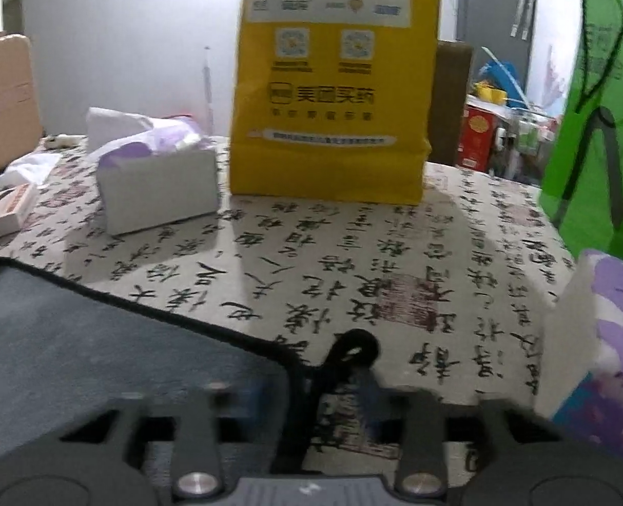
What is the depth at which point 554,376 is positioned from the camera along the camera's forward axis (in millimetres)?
142

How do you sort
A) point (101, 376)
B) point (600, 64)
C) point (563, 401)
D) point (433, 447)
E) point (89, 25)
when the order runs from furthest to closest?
point (89, 25) → point (600, 64) → point (101, 376) → point (563, 401) → point (433, 447)

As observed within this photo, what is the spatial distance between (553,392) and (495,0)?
289.8cm

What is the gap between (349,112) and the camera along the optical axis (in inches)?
11.12

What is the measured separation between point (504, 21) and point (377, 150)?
2692mm

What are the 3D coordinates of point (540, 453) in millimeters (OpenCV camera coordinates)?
(43, 36, 54)

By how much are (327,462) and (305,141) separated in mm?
240

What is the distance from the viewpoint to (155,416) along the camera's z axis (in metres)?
0.075

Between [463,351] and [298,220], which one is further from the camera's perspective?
[298,220]

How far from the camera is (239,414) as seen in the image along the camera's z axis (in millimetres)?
80

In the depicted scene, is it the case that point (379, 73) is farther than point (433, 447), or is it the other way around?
point (379, 73)

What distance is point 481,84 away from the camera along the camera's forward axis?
2.137 metres

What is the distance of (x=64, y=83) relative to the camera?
9.418ft

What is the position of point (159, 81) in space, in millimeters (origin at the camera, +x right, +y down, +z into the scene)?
(-1197, -1385, 2663)

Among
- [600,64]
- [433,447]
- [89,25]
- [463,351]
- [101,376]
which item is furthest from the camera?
[89,25]

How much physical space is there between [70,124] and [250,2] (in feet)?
12.511

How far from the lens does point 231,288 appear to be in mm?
236

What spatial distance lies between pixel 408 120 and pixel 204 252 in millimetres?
190

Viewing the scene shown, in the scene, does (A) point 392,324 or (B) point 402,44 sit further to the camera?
(B) point 402,44

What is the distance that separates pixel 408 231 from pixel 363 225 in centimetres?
3.7

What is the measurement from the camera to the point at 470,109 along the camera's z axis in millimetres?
1525

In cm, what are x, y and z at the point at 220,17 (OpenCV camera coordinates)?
(-64.4, -170.5, 230.9)

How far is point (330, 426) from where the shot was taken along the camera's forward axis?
0.154m
